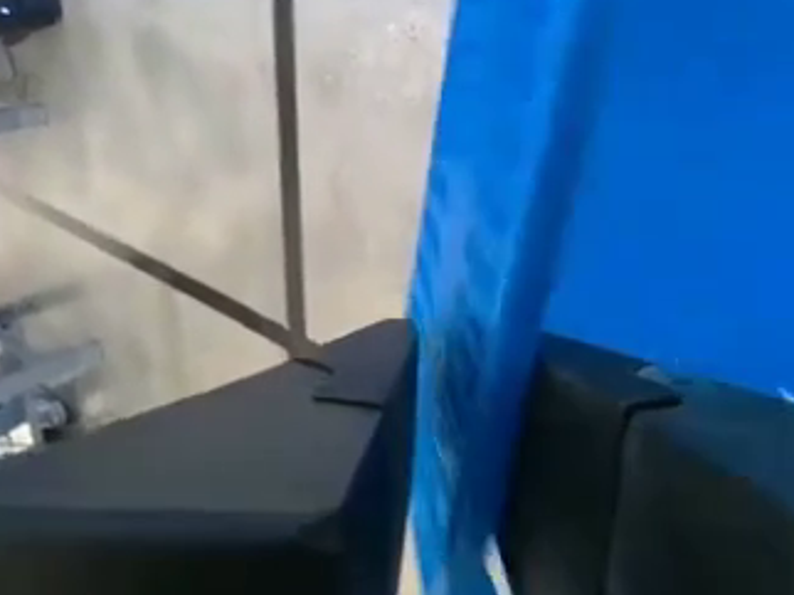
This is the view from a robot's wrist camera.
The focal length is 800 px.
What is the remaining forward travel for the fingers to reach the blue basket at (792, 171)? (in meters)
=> 0.058 meters
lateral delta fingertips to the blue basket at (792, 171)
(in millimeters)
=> Right by 76 millimeters
